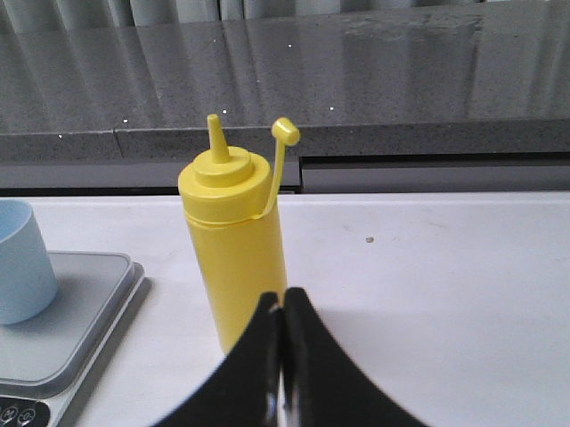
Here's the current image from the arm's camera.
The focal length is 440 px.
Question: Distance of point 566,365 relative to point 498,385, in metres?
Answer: about 0.056 m

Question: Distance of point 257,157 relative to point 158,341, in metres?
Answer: about 0.193 m

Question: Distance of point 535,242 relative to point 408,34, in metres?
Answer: about 0.487 m

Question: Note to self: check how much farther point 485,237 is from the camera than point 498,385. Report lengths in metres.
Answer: about 0.135 m

